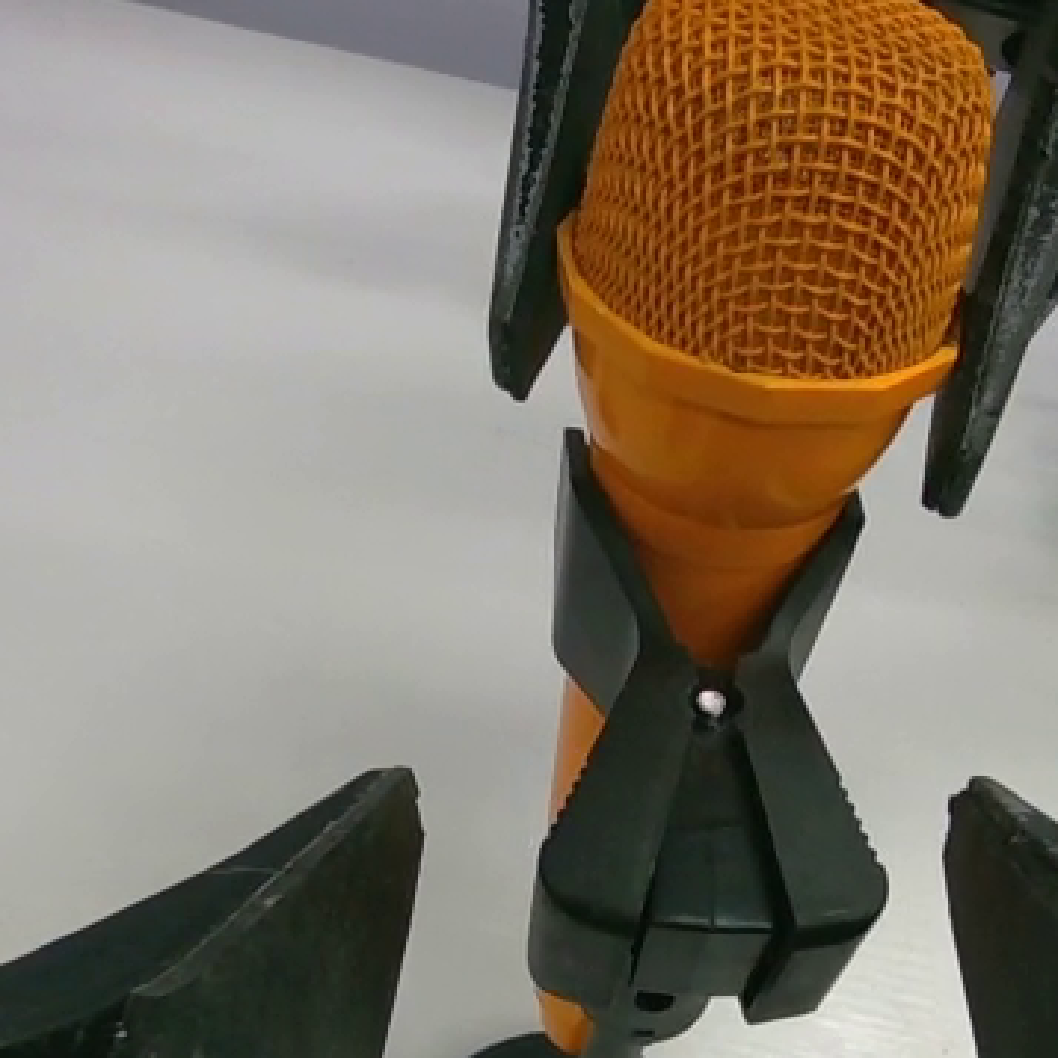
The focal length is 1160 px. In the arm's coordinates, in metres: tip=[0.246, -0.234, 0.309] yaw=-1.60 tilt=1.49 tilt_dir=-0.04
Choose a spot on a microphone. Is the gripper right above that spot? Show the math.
Microphone: at (766, 241)
Going straight down, the gripper lands at: (674, 808)
Error right in the picture ≈ 0.003 m
Error up in the picture ≈ 0.028 m
Picture right, in the arm's axes = (cos(yaw), sin(yaw)) = (cos(-1.60), sin(-1.60)) = (-0.029, -1.000)
Picture up, in the arm's axes = (-sin(yaw), cos(yaw)) = (1.000, -0.029)
Move = error right × picture right + error up × picture up = 0.003 × (-0.029, -1.000) + 0.028 × (1.000, -0.029) = (0.028, -0.004) m
New position = tip + move = (0.246, -0.234) + (0.028, -0.004) = (0.274, -0.238) m
Distance to move = √(0.028² + (-0.004)²) = 0.028 m
Lined up (within 0.02 m)? 0.028 ≥ 0.02, so no
